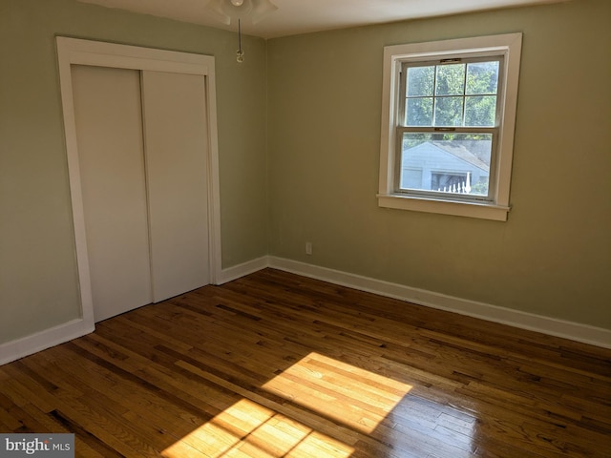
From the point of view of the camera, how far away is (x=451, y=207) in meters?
3.94

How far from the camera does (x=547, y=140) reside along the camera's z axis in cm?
347

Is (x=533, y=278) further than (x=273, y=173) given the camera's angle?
No

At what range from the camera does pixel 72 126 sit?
3326 mm

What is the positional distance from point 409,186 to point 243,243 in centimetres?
177

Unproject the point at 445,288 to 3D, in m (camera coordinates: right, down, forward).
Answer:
(1.19, 0.51, 4.12)

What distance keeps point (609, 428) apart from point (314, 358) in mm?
1721

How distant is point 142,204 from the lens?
3988 mm

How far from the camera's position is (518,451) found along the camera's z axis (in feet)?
7.73

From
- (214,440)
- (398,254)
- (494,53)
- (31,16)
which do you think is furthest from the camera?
(398,254)

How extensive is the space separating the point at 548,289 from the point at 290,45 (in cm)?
313

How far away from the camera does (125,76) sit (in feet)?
12.2

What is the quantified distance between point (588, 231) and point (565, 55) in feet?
4.04

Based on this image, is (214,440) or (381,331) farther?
(381,331)

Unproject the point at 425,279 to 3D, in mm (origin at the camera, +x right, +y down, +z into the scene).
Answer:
(1046, 438, 4211)

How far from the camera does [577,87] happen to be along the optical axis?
10.9ft

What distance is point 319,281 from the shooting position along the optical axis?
191 inches

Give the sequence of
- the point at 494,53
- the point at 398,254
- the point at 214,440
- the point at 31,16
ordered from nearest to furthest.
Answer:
the point at 214,440, the point at 31,16, the point at 494,53, the point at 398,254

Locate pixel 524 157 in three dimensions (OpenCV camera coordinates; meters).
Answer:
(1.62, -0.53, 3.58)

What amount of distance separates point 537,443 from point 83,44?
3691mm

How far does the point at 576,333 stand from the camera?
11.7 ft

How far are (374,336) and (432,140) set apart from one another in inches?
66.4

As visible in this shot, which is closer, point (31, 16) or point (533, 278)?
point (31, 16)
